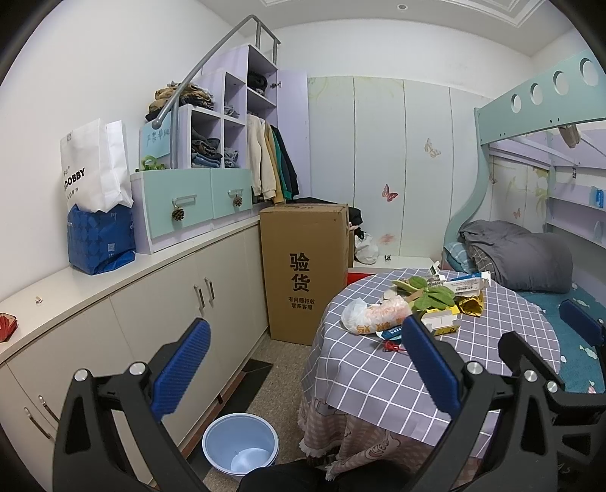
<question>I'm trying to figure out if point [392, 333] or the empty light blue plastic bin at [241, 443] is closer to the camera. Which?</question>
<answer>point [392, 333]</answer>
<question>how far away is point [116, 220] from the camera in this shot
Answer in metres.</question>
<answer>0.564 metres</answer>
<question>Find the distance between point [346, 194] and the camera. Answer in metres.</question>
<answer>1.759 metres</answer>
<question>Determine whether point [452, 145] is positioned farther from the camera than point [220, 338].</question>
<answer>yes</answer>
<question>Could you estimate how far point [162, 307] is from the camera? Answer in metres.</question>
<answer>0.635 metres</answer>
